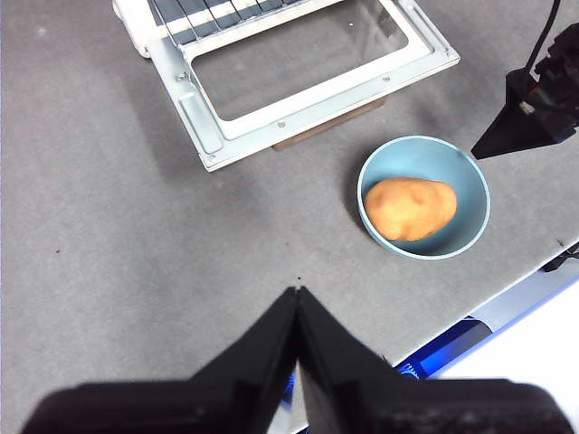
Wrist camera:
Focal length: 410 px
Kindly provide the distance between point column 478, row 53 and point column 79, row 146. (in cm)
46.7
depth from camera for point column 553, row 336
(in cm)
41.0
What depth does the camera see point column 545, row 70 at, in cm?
30.9
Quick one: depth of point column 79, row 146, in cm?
43.6
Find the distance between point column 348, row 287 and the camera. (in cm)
40.0
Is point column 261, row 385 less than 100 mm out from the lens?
Yes
